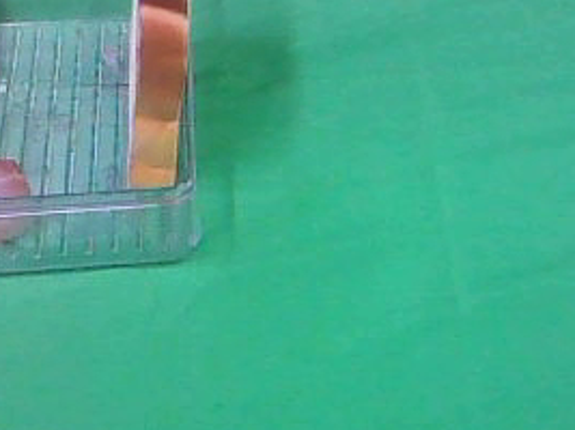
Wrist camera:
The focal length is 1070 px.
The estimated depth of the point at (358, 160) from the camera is 49.9cm.
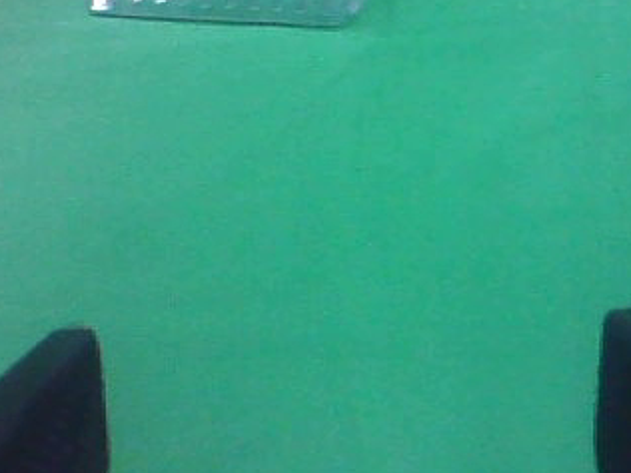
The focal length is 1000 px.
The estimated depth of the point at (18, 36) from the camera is 43.7cm.
